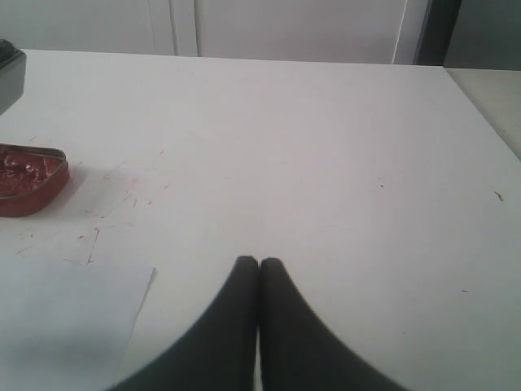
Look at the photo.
Must the jaws be moved left so they line up with the paper at (73, 326)? (yes/no) Yes.
How far is the tin at (28, 175) laterally from where the fingertips are in centimetres? No need to be exact. 22 to the left
camera image wise should i go up or down to be aiming at the paper at (73, 326) down
